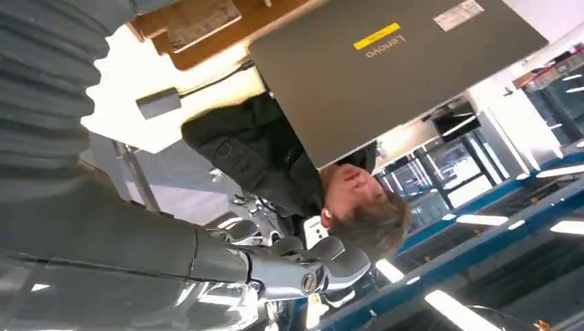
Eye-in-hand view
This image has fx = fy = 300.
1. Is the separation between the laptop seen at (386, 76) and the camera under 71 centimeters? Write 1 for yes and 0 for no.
1
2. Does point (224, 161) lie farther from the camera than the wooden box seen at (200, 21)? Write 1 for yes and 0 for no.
1
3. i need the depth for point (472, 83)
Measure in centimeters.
Its depth is about 41.4 centimeters.
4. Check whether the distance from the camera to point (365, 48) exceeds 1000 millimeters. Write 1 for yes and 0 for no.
0
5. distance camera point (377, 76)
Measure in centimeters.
Depth: 43.8 centimeters.
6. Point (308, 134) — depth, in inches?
Approximately 16.5 inches.
